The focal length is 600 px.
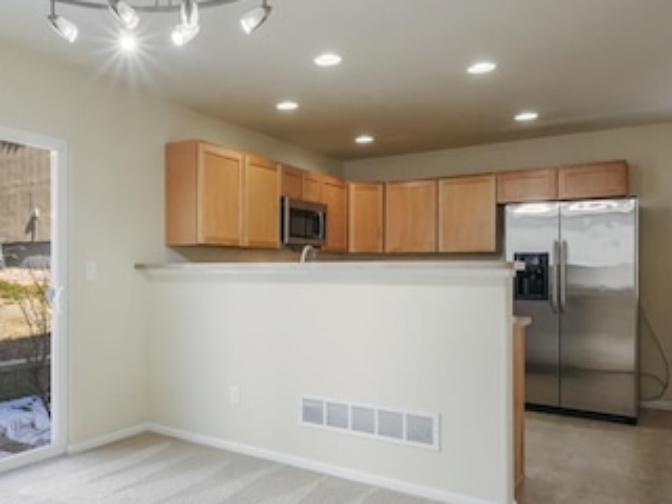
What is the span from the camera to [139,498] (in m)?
2.98

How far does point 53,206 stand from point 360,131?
3073 mm

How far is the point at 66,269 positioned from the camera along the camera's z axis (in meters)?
3.60

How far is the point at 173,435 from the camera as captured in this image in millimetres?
4127

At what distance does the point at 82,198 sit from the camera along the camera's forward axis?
3.73m

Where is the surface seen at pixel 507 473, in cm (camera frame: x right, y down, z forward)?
(81, 111, 321)

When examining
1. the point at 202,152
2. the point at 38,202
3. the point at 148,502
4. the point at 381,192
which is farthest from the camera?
the point at 381,192

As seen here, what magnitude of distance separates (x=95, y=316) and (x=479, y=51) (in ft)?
9.53

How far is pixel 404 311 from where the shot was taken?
3479 millimetres

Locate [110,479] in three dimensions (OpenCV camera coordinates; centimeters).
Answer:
(-129, 131, 320)

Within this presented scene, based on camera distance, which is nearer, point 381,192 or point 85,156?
point 85,156

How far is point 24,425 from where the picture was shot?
361 centimetres

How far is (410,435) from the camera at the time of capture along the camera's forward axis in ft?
11.3

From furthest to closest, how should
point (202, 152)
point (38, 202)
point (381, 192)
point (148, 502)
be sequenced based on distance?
point (381, 192)
point (202, 152)
point (38, 202)
point (148, 502)

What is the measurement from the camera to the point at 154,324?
4279mm

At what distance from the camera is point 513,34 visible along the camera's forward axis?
3.61 metres

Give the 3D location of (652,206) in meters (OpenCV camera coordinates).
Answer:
(2.65, -0.38, 5.99)

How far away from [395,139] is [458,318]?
10.5 feet

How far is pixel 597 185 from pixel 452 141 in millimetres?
1332

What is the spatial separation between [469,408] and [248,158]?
267 cm

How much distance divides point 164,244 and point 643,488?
3.39 meters

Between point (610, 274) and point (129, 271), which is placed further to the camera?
point (610, 274)
